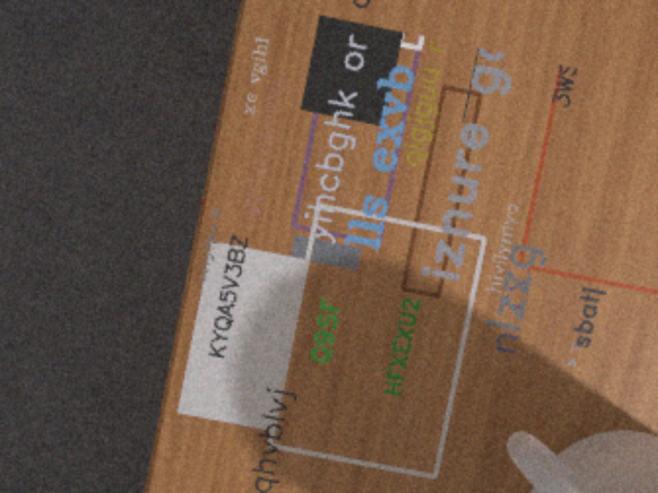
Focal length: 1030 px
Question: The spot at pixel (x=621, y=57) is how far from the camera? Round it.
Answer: Around 16 inches.

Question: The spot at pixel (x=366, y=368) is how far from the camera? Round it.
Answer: Around 17 inches.

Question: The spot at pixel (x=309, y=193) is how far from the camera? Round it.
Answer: Around 16 inches.

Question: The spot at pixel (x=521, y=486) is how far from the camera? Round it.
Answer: Around 17 inches.

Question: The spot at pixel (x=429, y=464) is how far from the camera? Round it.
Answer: Around 17 inches.

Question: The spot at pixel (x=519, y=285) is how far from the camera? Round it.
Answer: Around 17 inches.

